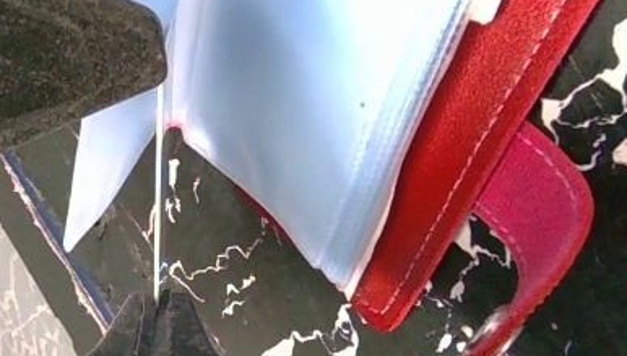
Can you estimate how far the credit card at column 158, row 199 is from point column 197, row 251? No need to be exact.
Straight line: 2 centimetres.
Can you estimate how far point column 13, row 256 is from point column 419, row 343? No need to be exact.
Straight line: 28 centimetres.
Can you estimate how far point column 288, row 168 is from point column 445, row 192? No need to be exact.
Straight line: 4 centimetres.
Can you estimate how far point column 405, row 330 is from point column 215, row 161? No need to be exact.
Straight line: 6 centimetres.
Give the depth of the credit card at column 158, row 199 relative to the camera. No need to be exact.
Around 23 centimetres.
